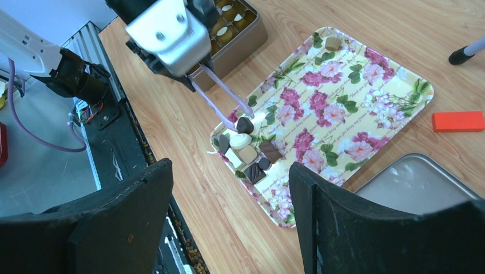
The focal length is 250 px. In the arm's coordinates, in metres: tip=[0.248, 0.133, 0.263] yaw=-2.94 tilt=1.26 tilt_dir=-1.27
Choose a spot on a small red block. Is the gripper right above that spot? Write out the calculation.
Small red block: pixel (462, 121)
Going straight down, the gripper lands at: (289, 203)
Gap right in the image: about 0.232 m
Gap up in the image: about 0.092 m
Image right, in the arm's axes = (cos(yaw), sin(yaw)) = (cos(-2.94), sin(-2.94)) = (-0.980, -0.200)
Image up, in the arm's axes = (-sin(yaw), cos(yaw)) = (0.200, -0.980)
Move = gap right * image right + gap up * image up = 0.232 * (-0.980, -0.200) + 0.092 * (0.200, -0.980) = (-0.209, -0.137) m
Goal = tip + move = (0.248, 0.133) + (-0.209, -0.137) = (0.039, -0.004) m
Distance to move = sqrt((-0.209)^2 + (-0.137)^2) = 0.250 m
Lined up (within 0.02 m)? 0.250 >= 0.02, so no
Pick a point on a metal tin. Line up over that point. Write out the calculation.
Metal tin: pixel (414, 188)
Going straight down, the gripper lands at: (289, 203)
Gap right in the image: about 0.165 m
Gap up in the image: about 0.012 m
Image right, in the arm's axes = (cos(yaw), sin(yaw)) = (cos(-2.94), sin(-2.94)) = (-0.980, -0.200)
Image up, in the arm's axes = (-sin(yaw), cos(yaw)) = (0.200, -0.980)
Move = gap right * image right + gap up * image up = 0.165 * (-0.980, -0.200) + 0.012 * (0.200, -0.980) = (-0.159, -0.045) m
Goal = tip + move = (0.248, 0.133) + (-0.159, -0.045) = (0.089, 0.088) m
Distance to move = sqrt((-0.159)^2 + (-0.045)^2) = 0.165 m
Already lined up (within 0.02 m)? 0.165 >= 0.02, so no
